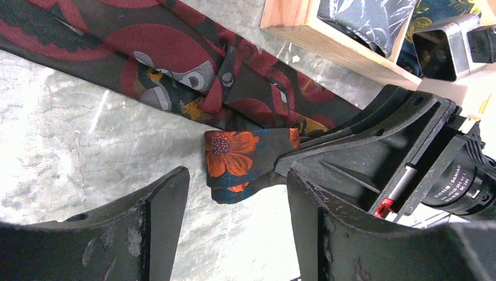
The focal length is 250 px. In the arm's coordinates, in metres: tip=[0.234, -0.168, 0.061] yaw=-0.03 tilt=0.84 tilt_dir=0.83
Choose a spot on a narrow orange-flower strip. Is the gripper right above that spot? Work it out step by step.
Narrow orange-flower strip: at (228, 144)
Where the gripper would land: (217, 159)
Offset right in the picture ≈ 0.008 m
Offset up in the picture ≈ 0.010 m
Picture right, in the arm's axes = (cos(yaw), sin(yaw)) = (cos(-0.03), sin(-0.03)) = (1.000, -0.030)
Picture up, in the arm's axes = (-sin(yaw), cos(yaw)) = (0.030, 1.000)
Move = offset right · picture right + offset up · picture up = 0.008 · (1.000, -0.030) + 0.010 · (0.030, 1.000) = (0.008, 0.010) m
New position = tip + move = (0.234, -0.168) + (0.008, 0.010) = (0.242, -0.158) m
Distance to move = √(0.008² + 0.010²) = 0.013 m
Lined up (within 0.02 m)? 0.013 < 0.02, so yes
